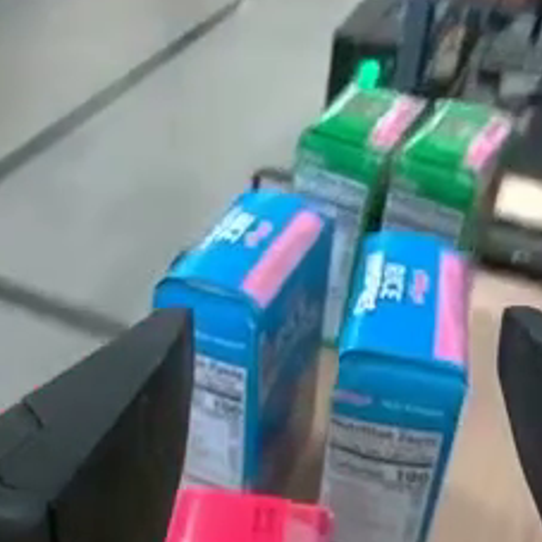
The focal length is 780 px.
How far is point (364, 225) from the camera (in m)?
0.366
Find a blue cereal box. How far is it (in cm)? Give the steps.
Pixel: (402, 383)
Endpoints: (330, 410), (455, 428)
Size in the image = √((455 − 330)² + (428 − 410)²) = 126 px
True size ≈ 3.9 cm
Depth = focal length × true size / size in the image = 780 × 3.9 / 126 = 24.1 cm
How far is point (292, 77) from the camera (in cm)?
318.5
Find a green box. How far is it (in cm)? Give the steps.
Pixel: (438, 204)
Endpoints: (398, 156), (492, 183)
Size in the image = √((492 − 398)² + (183 − 156)²) = 98 px
True size ≈ 4.4 cm
Depth = focal length × true size / size in the image = 780 × 4.4 / 98 = 35.0 cm
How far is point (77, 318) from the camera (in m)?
1.865
